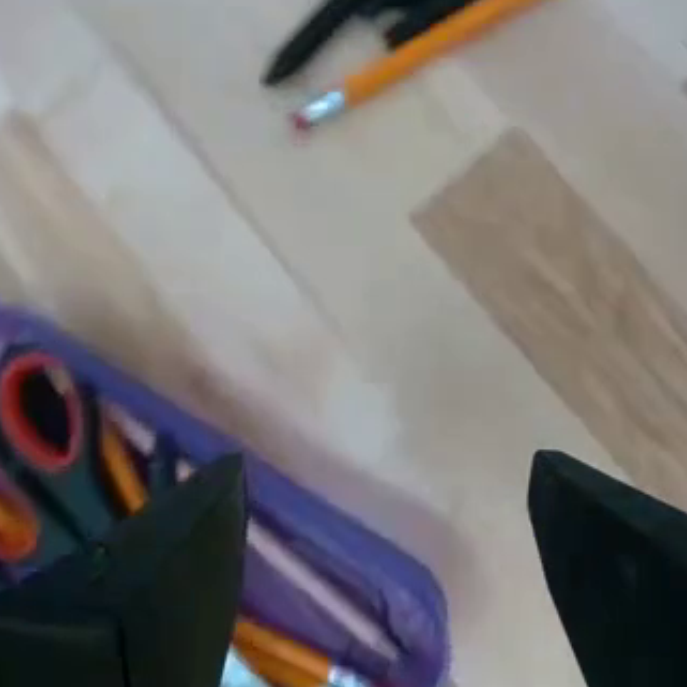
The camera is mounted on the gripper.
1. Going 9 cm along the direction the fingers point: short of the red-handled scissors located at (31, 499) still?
Yes
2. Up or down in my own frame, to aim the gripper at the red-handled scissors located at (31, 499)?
down
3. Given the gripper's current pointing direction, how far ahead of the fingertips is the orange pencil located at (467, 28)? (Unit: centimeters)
15.7
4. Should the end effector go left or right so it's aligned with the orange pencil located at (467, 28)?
right
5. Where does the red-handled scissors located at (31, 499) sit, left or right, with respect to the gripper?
left
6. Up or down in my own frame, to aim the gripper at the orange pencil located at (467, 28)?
up
